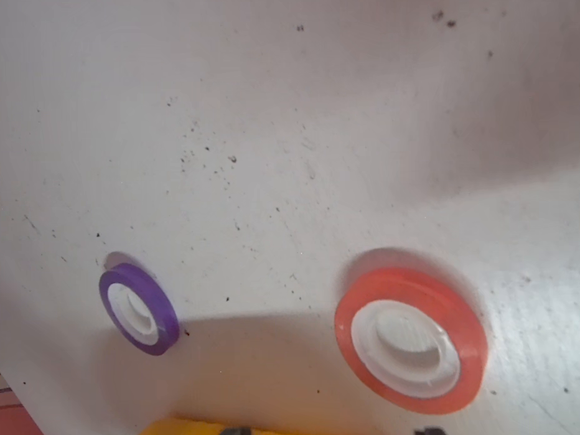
[request] For a two-finger grasp, how wide is the red tape roll at pixel (x=399, y=284)?
[reply] About 2.1 inches, judging by the image.
[request] The purple tape roll at pixel (x=137, y=305) or the red tape roll at pixel (x=399, y=284), which one's closer?
[reply] The red tape roll.
